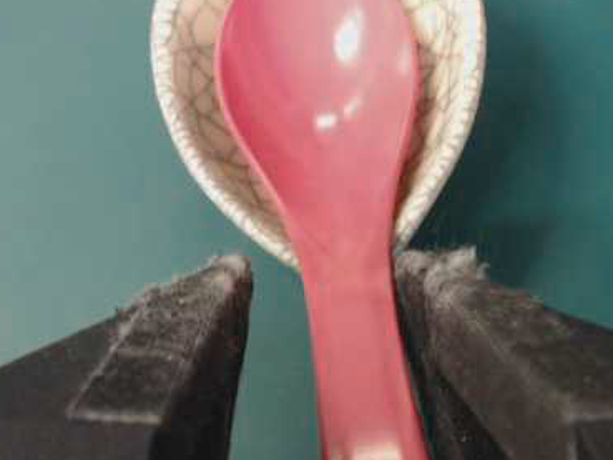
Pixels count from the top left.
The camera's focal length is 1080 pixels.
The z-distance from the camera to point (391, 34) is 19 centimeters.
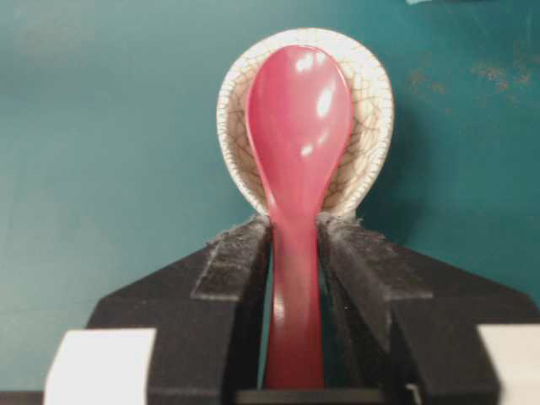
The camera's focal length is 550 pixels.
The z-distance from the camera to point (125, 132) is 23 centimeters.
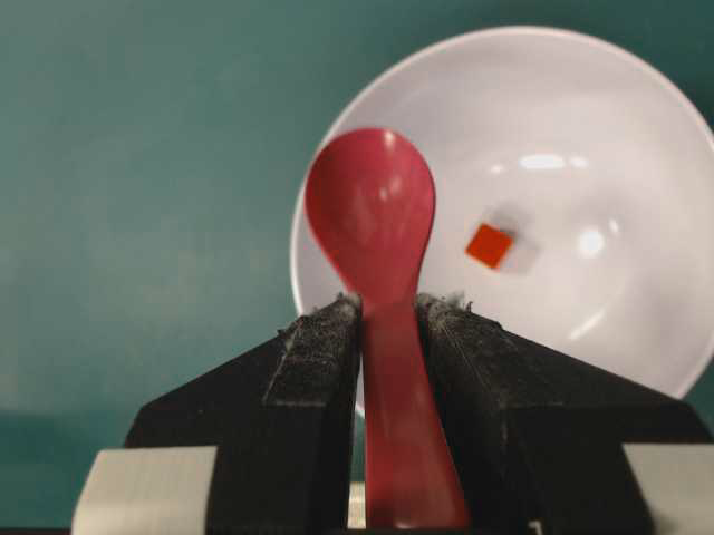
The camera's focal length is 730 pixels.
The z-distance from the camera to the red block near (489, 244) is 27 centimeters.
